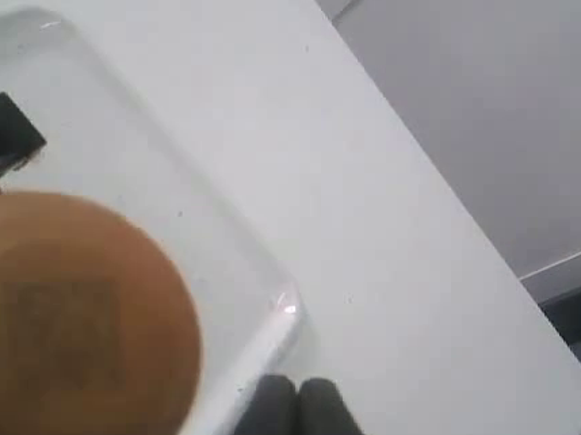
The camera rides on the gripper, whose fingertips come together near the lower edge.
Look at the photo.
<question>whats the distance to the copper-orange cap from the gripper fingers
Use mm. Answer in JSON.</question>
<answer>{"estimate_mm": 39}</answer>
